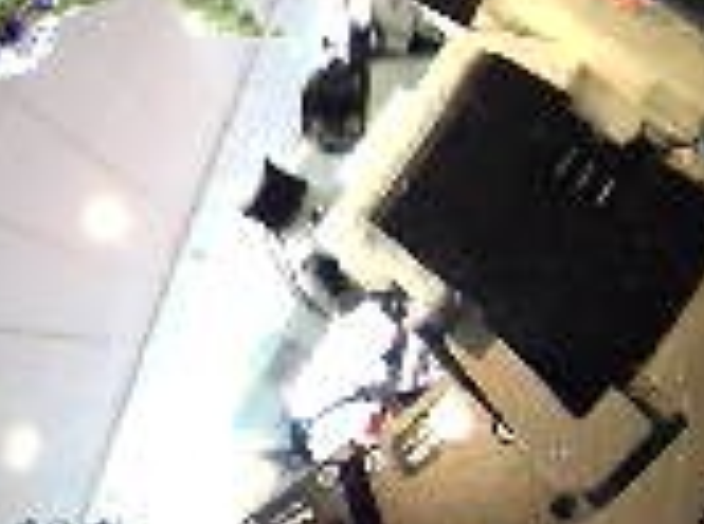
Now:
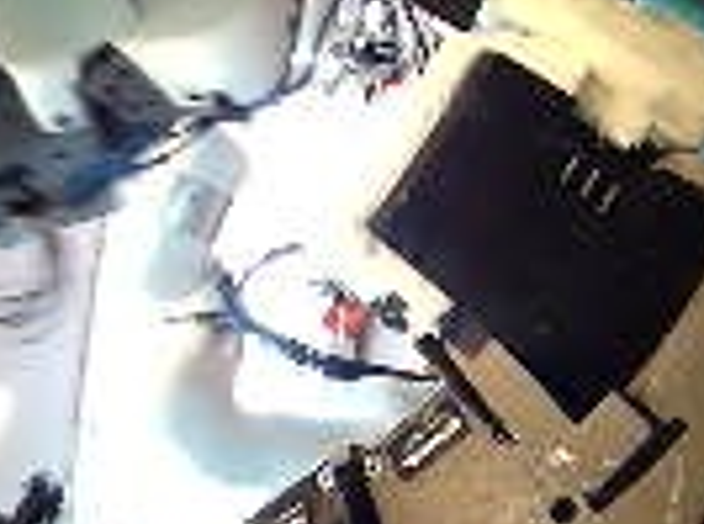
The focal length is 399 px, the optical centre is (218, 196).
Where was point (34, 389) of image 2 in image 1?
[66, 437]
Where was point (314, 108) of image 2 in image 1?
hidden
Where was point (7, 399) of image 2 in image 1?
[38, 444]
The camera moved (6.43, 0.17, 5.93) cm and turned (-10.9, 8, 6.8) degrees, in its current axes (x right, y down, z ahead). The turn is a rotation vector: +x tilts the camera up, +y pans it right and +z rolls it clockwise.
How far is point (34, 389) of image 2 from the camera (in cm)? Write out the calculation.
In image 1: (66, 437)
Lens distortion: too large to triangulate
Depth ≈ 256.1 cm
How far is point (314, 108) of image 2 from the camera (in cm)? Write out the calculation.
In image 1: hidden, so can't triangulate
Depth ≈ 426.6 cm
